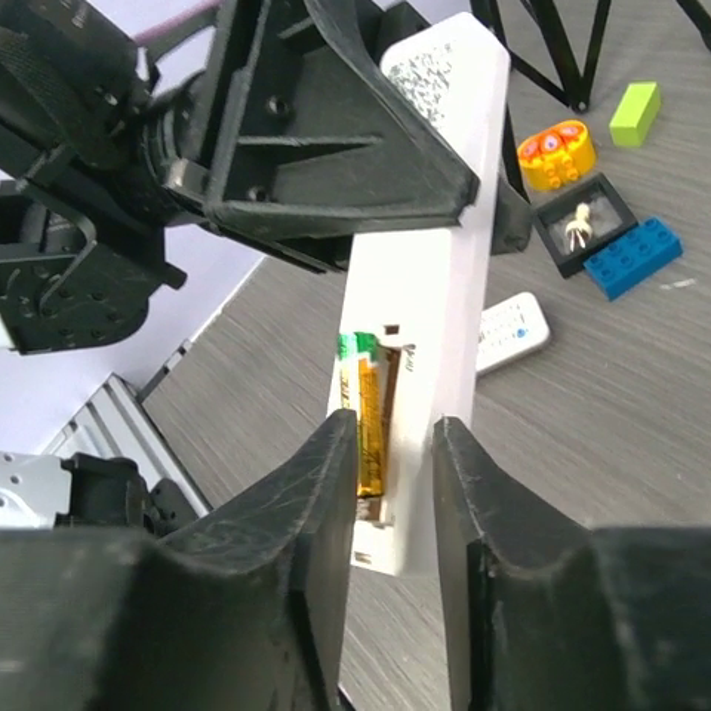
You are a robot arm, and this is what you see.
How far is the fingertip position from the small white remote at (513, 331) (centimeters)? Leave out the unit.
35.3
gripper has to go right for the blue brick at (633, 256)? (Y/N)
Y
What distance along the pointing axis separates the jaws from the blue brick at (633, 256) (centimeters)? Leave out the unit.
27.8
